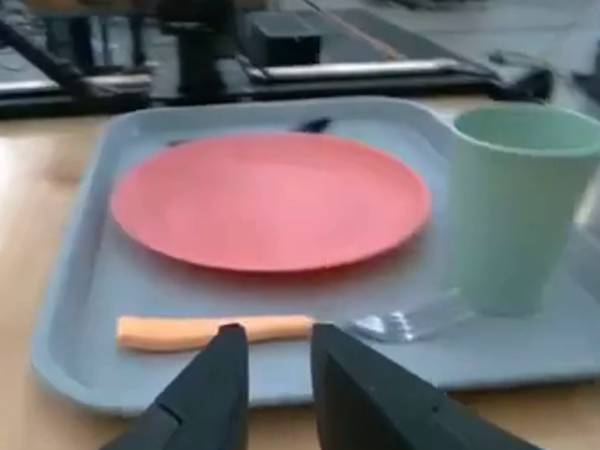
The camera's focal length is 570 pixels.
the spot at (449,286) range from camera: 37.5 centimeters.
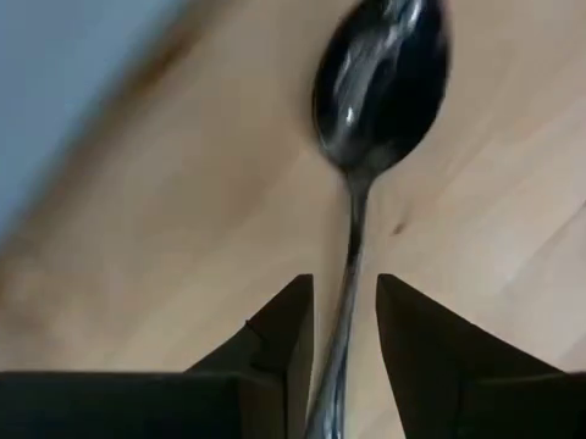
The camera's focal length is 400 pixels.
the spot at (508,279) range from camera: 14.8 centimeters.
